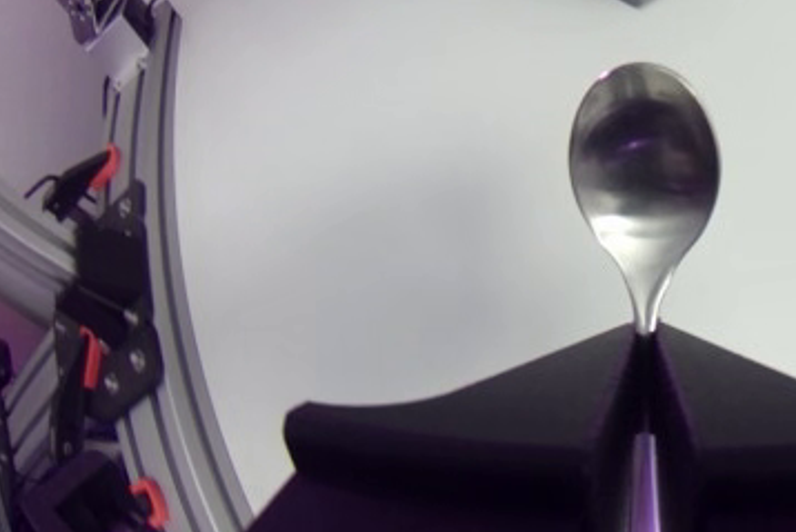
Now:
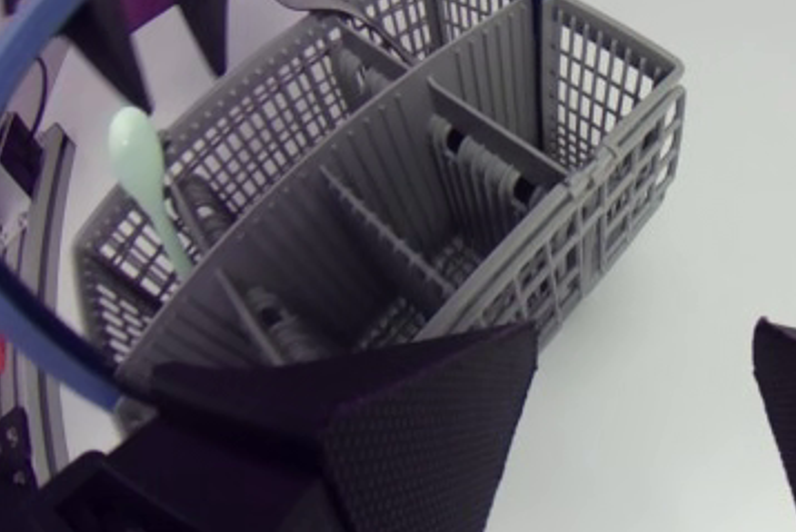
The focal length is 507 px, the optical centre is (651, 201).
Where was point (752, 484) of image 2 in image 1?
[767, 123]
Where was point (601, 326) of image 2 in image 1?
[650, 30]
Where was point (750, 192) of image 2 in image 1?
out of view
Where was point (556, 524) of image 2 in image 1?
hidden
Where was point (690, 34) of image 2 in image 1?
out of view
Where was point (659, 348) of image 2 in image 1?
[692, 41]
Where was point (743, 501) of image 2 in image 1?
[761, 134]
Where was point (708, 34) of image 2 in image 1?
out of view
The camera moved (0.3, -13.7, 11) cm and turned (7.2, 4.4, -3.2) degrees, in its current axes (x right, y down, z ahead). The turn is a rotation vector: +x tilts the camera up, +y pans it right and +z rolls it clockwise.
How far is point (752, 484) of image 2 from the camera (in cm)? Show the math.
Same point in image 1: (767, 123)
Lens distortion: too large to triangulate
Depth ≈ 20.6 cm
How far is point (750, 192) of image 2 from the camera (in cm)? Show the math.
Same point in image 1: out of view, so can't triangulate
Depth ≈ 29.9 cm
